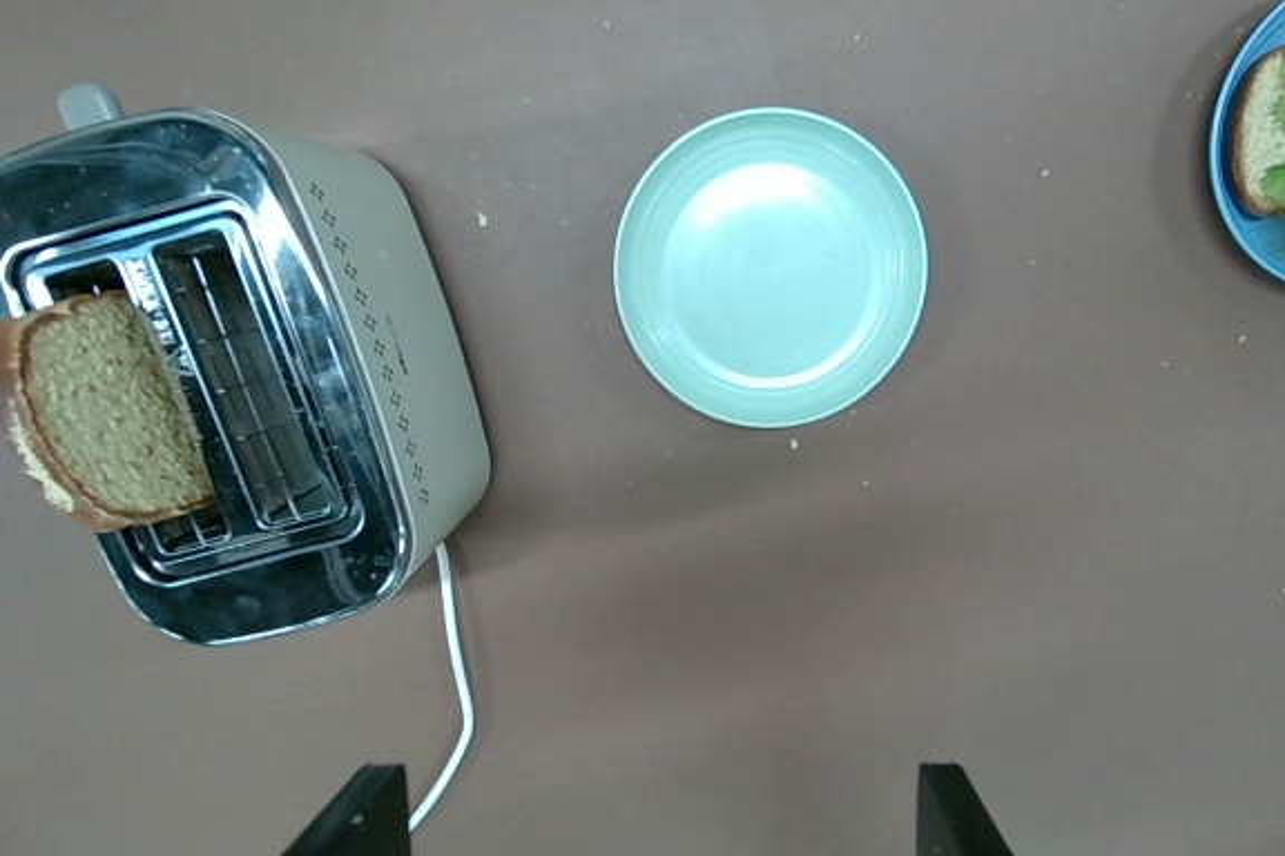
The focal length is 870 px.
Query: Which way must the bread slice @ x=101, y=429 move to be centred horizontally in the photo, right or left?
Result: Right.
Query: To reach the blue plate @ x=770, y=246, which way would the bread slice need to slide across the image, right or left?
Result: Right.
Query: Depth from the camera, the bread slice as reference: is the blue plate @ x=770, y=246 farther or closer?
Result: Farther.
